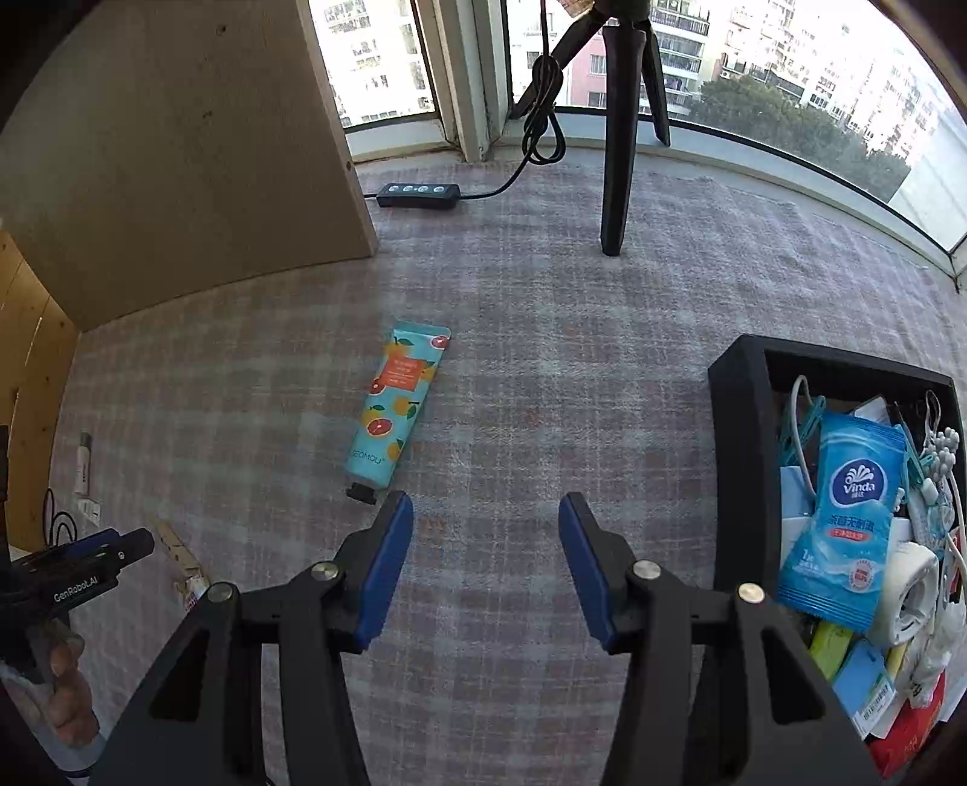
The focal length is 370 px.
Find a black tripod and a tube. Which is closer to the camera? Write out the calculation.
Black tripod: at (622, 102), depth ~ 14.4 cm
Tube: at (414, 350), depth ~ 22.2 cm
Depths: 14.4 < 22.2
Closer: black tripod
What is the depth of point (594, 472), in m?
0.194
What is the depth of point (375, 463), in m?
0.199
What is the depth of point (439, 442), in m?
0.209
